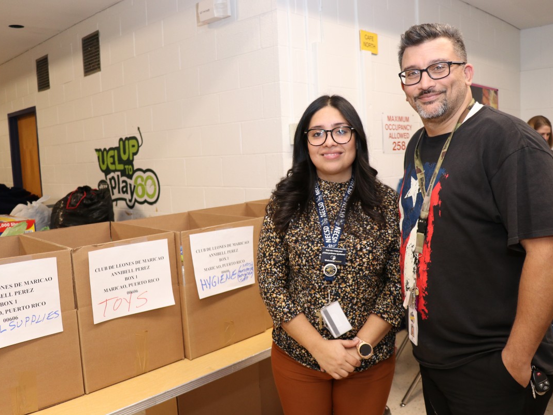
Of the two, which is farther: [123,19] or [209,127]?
[123,19]

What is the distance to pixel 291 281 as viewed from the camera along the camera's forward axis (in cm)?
143

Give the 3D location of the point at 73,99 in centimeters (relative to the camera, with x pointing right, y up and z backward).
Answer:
(-200, 106, -448)

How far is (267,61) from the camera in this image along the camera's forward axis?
266cm

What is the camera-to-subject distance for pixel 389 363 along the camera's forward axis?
1417 mm

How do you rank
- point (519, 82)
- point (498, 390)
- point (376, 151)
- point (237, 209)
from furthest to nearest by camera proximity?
1. point (519, 82)
2. point (376, 151)
3. point (237, 209)
4. point (498, 390)

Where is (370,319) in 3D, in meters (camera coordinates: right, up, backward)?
(0.28, -0.33, -1.34)

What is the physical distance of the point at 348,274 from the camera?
132cm

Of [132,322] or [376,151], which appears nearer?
[132,322]

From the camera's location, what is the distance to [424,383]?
136 centimetres

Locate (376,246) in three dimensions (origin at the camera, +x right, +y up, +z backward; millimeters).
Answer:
(295, -115, -1331)

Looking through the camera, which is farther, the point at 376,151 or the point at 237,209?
the point at 376,151

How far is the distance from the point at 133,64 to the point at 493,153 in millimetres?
3227

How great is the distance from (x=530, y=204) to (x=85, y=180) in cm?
433

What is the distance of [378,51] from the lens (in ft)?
10.6

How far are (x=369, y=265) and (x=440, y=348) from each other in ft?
0.95

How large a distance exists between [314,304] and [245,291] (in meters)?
0.47

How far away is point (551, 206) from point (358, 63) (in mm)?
2316

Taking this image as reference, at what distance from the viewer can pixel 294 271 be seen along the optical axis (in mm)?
1397

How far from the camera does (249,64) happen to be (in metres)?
2.78

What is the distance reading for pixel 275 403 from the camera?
2.13 m

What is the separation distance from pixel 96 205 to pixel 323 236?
9.10 ft

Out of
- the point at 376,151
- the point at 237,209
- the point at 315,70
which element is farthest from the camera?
the point at 376,151
